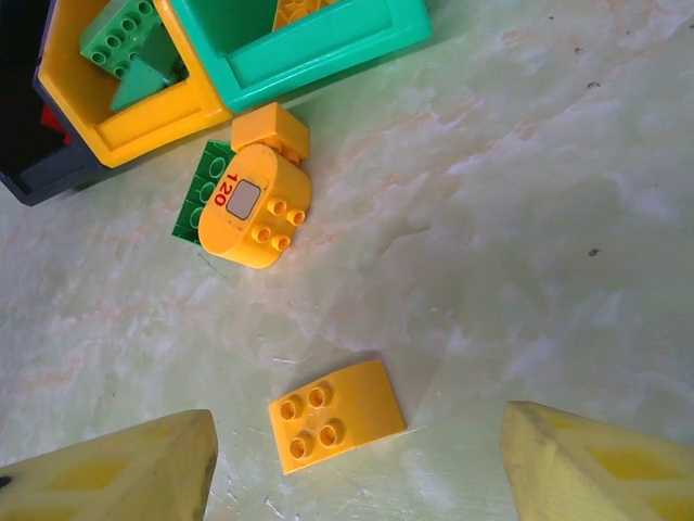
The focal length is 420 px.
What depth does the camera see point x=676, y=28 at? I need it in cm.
16.3 cm from the camera.
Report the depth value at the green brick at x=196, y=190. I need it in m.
The camera is 0.260 m from the green brick at x=196, y=190.
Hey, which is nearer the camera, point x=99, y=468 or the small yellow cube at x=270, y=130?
Closer: point x=99, y=468
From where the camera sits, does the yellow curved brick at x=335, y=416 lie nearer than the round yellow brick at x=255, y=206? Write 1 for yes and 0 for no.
1
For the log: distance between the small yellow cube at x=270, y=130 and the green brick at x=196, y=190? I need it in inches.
Roughly 2.8 in in a straight line.
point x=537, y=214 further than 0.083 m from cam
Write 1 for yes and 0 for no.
1
